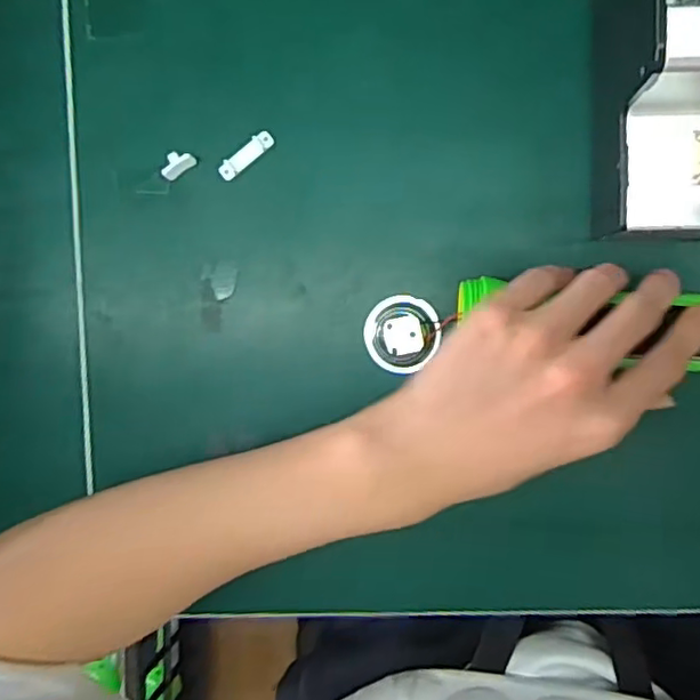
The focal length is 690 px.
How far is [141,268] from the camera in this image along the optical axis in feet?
1.402

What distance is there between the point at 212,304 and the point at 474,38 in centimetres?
21.6

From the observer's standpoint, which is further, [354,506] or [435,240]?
[435,240]

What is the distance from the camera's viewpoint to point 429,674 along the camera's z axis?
46.3 cm

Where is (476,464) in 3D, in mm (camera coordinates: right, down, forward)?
(57, 51, 306)

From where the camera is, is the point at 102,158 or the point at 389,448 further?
the point at 102,158

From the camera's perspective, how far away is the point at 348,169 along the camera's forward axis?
39.8 centimetres

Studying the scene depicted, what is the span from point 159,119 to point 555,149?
236 mm

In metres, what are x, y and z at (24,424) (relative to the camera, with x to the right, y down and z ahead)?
(-0.197, 0.044, 0.451)

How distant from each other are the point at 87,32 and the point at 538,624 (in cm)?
48.9

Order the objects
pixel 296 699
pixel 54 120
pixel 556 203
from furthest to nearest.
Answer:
pixel 296 699 → pixel 54 120 → pixel 556 203

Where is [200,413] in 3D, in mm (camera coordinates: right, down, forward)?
(-88, 37, 432)

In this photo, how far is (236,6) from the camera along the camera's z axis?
0.399m

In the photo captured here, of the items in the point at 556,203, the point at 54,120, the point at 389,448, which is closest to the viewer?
the point at 389,448

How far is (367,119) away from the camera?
0.393 m

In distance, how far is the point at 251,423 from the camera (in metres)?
0.430

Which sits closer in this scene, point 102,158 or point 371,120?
point 371,120

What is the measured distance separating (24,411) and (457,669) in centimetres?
32.5

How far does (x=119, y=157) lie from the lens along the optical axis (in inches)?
16.94

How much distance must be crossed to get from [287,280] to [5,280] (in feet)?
0.581

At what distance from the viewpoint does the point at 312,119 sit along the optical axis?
400mm

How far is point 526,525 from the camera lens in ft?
1.406

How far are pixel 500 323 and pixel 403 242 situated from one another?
111 millimetres
